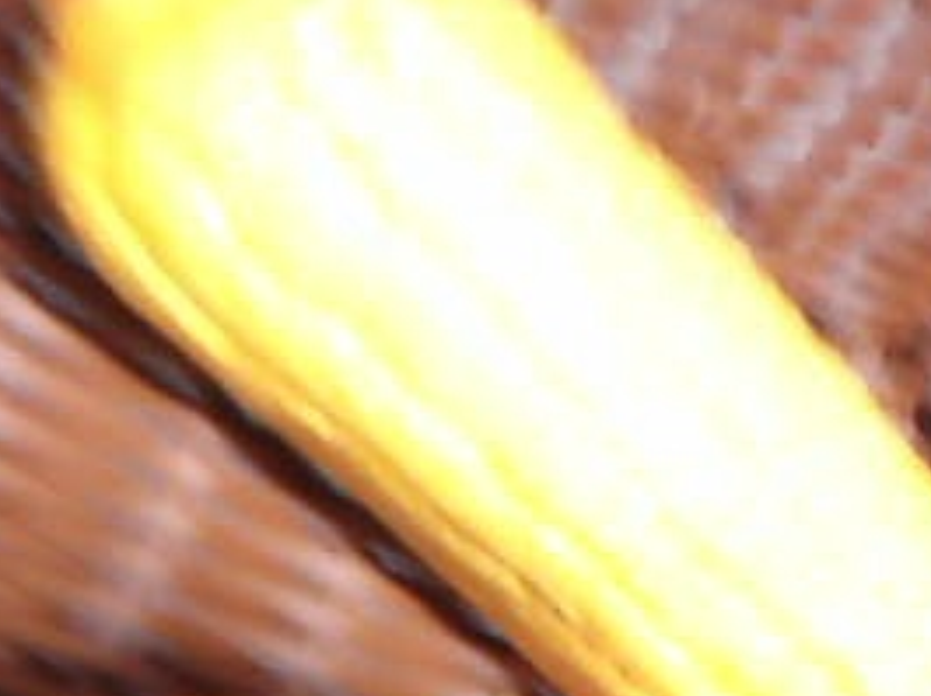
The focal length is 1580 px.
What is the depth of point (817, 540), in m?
0.164
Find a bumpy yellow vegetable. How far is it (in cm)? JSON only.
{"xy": [327, 145], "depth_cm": 14.3}
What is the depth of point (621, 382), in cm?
15.4
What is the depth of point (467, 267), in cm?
14.8
